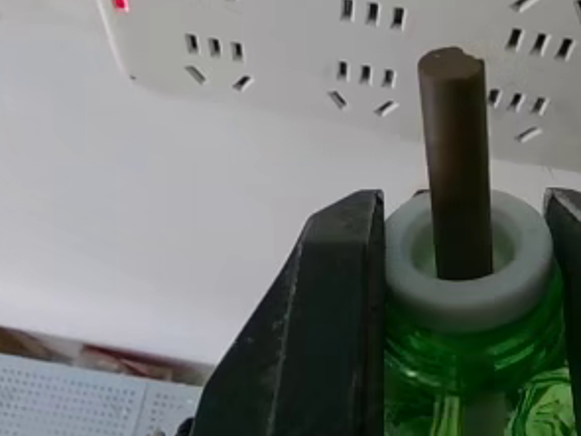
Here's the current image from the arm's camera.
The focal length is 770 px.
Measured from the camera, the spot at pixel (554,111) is 20 centimetres away.
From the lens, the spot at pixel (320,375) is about 7 centimetres away.
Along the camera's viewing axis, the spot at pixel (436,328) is 8 centimetres out.
